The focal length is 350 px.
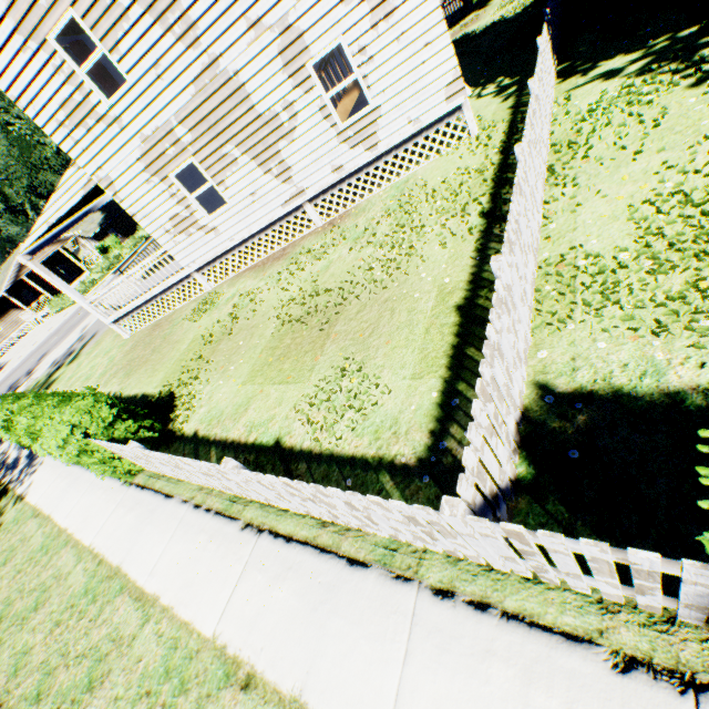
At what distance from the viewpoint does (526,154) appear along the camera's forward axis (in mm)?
5016

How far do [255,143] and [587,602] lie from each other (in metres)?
11.3

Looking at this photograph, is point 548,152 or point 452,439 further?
point 548,152

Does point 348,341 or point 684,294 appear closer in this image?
point 684,294

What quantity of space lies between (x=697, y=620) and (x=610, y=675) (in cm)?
63

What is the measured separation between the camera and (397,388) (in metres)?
4.99

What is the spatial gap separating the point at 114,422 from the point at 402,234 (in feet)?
22.6

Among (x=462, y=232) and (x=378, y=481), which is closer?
(x=378, y=481)

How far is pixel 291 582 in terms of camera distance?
3.82m

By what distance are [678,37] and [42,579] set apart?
16089 millimetres

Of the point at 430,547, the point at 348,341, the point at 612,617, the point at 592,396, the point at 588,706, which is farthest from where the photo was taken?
the point at 348,341

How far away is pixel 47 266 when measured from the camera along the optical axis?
43656 mm

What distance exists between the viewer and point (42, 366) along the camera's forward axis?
21750mm

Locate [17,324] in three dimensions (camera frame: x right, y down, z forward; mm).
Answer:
(-39103, -3531, 41094)

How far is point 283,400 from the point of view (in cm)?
625

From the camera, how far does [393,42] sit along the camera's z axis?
814 cm

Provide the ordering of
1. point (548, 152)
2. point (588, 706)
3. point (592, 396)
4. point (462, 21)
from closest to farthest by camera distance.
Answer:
point (588, 706), point (592, 396), point (548, 152), point (462, 21)

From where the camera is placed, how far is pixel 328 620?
3369 mm

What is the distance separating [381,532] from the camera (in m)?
3.53

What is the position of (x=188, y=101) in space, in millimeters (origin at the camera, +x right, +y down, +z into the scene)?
(-4263, -6516, 9125)

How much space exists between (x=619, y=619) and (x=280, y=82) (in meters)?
11.2

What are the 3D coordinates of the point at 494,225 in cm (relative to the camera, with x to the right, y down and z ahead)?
(247, -227, 624)

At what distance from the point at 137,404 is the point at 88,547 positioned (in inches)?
163
